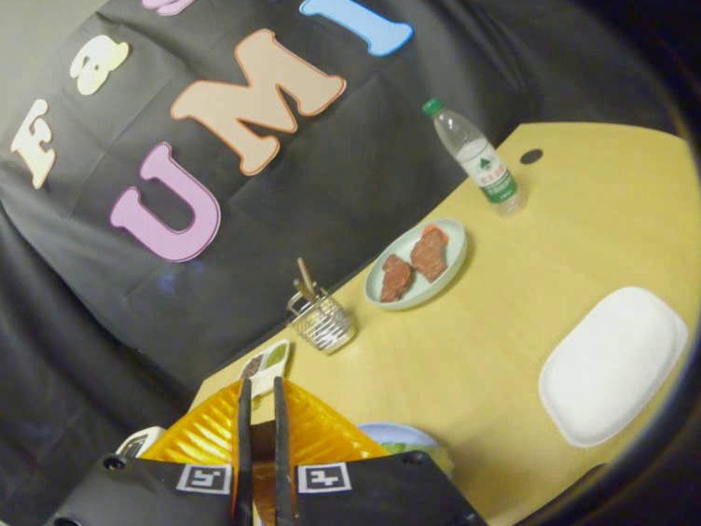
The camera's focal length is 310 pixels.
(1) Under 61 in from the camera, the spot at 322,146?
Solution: Yes
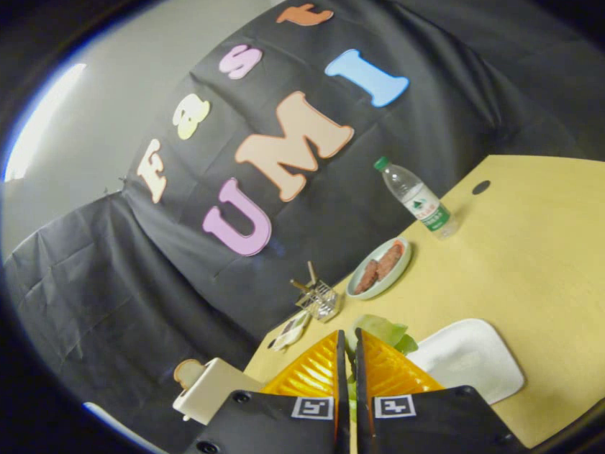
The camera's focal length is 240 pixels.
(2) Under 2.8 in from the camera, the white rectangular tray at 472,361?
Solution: No
